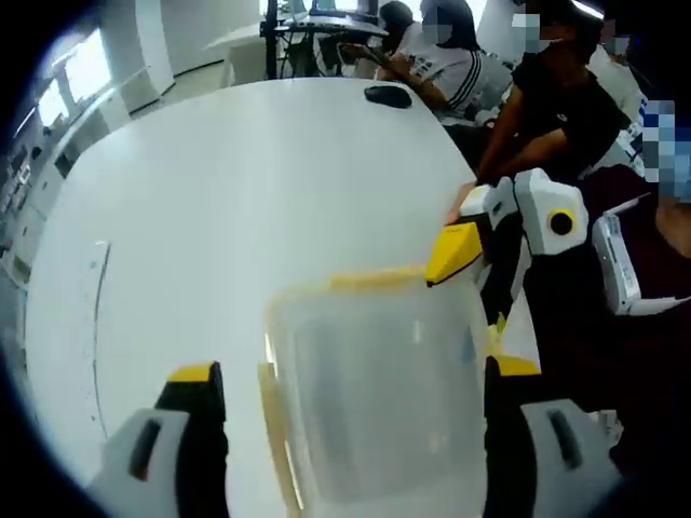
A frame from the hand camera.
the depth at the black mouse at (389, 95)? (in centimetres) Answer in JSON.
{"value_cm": 35}
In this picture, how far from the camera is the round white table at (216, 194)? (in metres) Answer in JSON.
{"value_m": 0.24}
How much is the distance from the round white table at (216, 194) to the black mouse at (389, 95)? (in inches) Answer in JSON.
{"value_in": 14}
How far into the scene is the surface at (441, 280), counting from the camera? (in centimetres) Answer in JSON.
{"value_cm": 11}
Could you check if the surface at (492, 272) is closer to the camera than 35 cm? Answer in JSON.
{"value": true}
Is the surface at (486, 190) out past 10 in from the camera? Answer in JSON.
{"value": false}
